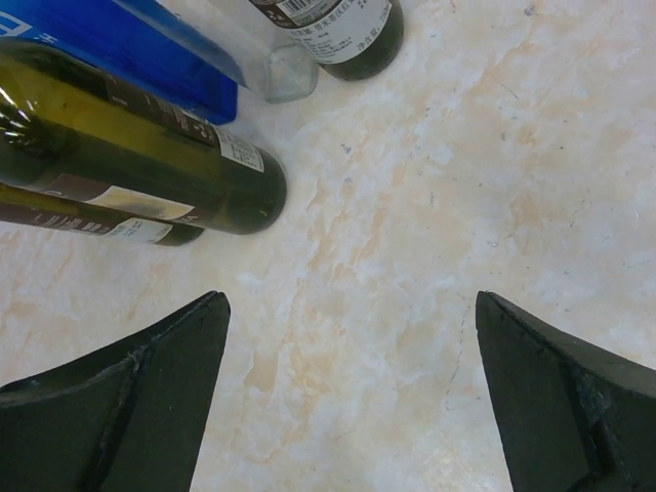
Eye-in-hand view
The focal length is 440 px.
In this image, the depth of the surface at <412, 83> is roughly 0.32 m.
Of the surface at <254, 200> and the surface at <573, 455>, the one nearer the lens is the surface at <573, 455>.
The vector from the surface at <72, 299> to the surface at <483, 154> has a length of 0.45 m.
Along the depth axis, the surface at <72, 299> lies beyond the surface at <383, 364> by 0.19 m.
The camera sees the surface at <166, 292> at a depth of 0.42 m.
